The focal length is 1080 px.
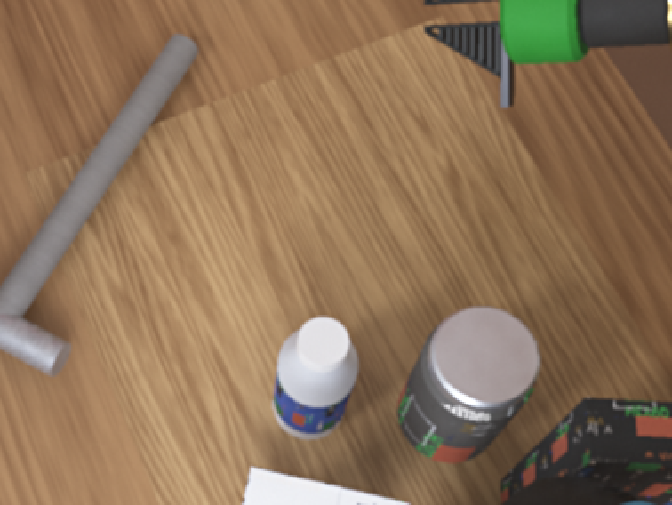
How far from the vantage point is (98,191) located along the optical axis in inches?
31.03

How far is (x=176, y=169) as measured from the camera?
823 millimetres

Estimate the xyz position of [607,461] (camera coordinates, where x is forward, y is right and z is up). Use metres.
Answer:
(0.559, 0.135, -0.105)

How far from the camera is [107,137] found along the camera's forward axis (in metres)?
0.803

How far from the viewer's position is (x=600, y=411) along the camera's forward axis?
570 millimetres

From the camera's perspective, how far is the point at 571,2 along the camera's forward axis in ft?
2.236

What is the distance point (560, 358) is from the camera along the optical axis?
785 millimetres

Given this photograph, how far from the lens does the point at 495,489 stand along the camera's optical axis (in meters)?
0.740

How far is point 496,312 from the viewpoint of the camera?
2.155 feet
